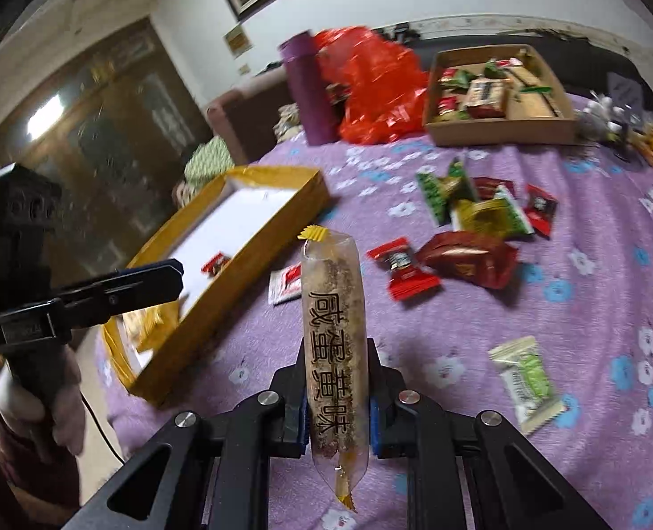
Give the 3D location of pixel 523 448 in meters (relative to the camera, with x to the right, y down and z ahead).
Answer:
(0.052, 0.048, 0.046)

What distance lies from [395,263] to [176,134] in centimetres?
340.1

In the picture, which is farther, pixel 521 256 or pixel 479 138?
pixel 479 138

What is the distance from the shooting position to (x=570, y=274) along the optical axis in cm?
14.4

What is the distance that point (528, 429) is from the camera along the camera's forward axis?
97mm

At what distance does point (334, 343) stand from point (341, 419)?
0.085 ft

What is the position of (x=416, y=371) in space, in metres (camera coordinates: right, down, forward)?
(0.056, 0.066, 0.156)

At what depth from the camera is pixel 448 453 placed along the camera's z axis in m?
0.051

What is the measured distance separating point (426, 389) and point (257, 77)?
1.627m

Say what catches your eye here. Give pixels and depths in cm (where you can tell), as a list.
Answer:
- yellow label (334, 346): 8.1 cm
- purple flowered tablecloth (596, 324)

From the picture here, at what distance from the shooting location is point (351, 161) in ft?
1.241

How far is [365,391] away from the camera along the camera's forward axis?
8.1 cm

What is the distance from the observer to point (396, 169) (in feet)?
1.043

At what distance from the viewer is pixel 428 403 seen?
7.2 cm

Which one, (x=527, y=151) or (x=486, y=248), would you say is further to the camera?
(x=527, y=151)

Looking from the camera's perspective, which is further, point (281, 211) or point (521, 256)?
point (281, 211)

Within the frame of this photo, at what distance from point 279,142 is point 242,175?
1.092 metres

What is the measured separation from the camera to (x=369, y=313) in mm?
200
